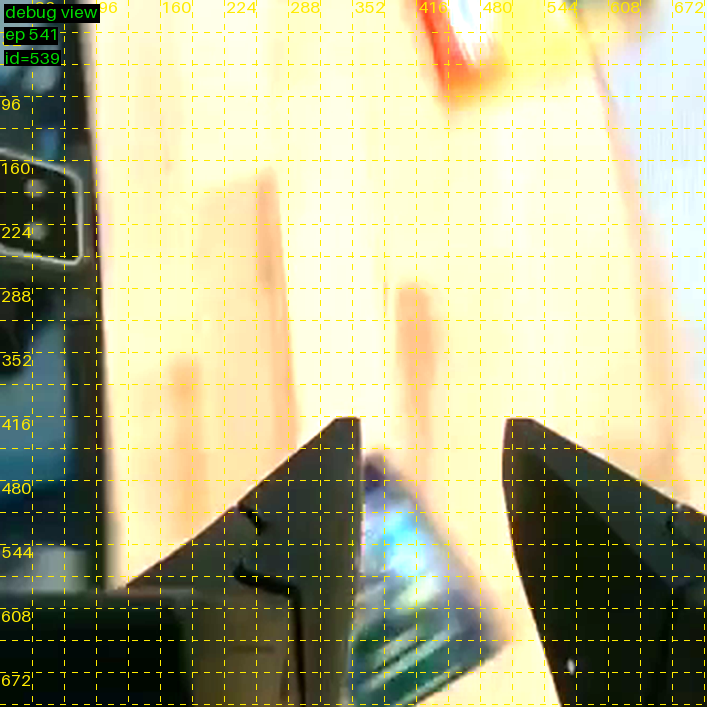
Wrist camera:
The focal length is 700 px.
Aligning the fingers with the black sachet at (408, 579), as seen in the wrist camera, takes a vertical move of 107 millimetres down.
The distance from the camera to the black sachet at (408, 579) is 235 millimetres.
